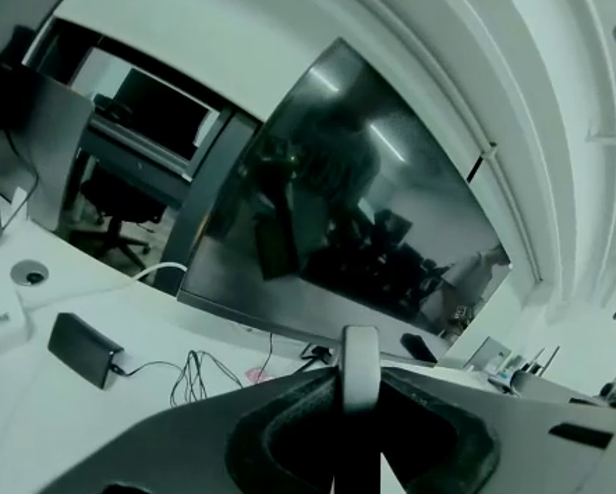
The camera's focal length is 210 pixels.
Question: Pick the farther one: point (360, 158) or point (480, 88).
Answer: point (480, 88)

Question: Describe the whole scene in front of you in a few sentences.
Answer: Your gripper reaches in from the bottom of a tilted, wide-angle view over a white desk. A large, glossy dark screen stands on the far side and reflects the room and its lights, while a black box and thin cables lie on the desk. To the left, past a dark frame, there is another dark screen and an office chair.

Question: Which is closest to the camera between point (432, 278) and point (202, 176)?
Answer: point (432, 278)

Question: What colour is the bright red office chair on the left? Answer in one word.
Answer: Black

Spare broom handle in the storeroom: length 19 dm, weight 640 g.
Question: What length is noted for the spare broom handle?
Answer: The spare broom handle is noted as 19 dm long.

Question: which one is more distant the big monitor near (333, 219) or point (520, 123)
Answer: point (520, 123)

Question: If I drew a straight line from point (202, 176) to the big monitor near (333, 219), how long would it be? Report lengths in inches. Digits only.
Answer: 21.0

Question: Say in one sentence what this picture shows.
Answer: A tilted wrist-camera view shows a white desk with a large dark screen, some thin cables and a small black box, with an office chair in the background.

